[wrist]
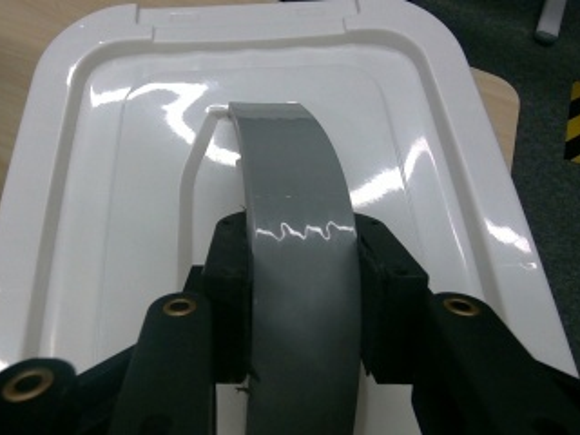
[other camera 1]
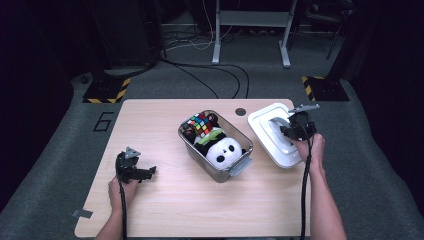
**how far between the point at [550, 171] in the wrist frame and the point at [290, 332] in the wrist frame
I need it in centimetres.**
135.8 cm

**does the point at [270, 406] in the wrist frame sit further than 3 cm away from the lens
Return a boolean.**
True

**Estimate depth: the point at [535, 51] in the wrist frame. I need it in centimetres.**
143.2 cm

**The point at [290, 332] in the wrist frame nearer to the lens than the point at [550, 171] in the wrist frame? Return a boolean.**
True

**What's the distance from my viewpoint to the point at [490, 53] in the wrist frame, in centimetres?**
139.1 cm

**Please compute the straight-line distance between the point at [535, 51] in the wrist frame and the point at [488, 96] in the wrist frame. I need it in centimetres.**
137.5 cm

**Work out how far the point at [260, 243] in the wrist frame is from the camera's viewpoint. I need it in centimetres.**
8.0 cm

